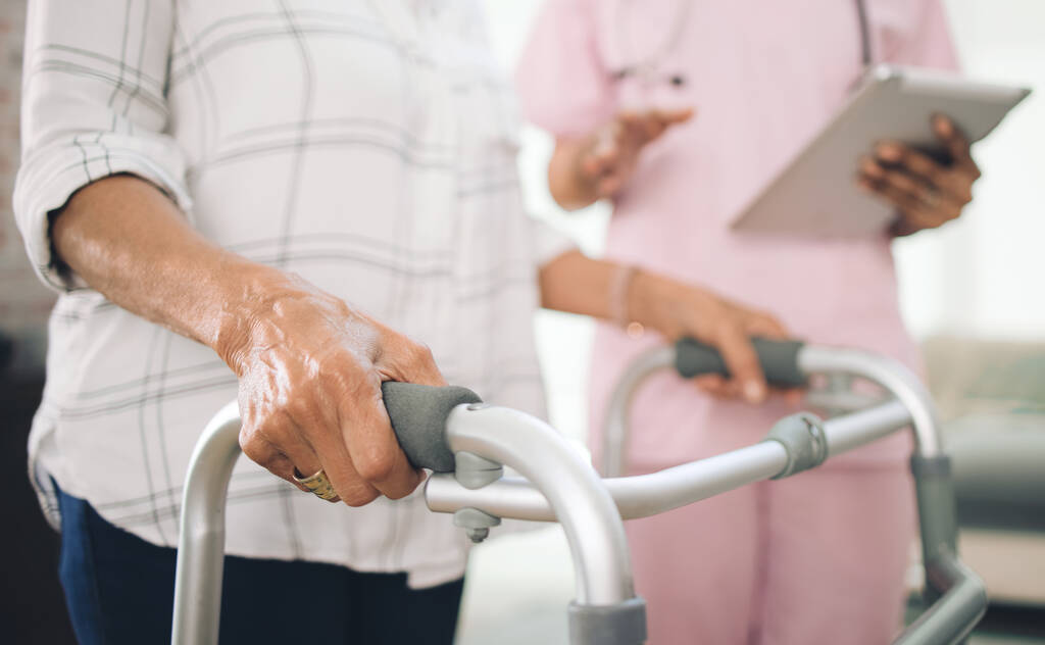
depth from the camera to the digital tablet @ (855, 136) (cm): 73.2
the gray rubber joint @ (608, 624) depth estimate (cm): 36.1
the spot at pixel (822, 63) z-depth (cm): 86.6
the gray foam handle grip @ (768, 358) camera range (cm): 73.9
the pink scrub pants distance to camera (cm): 82.9
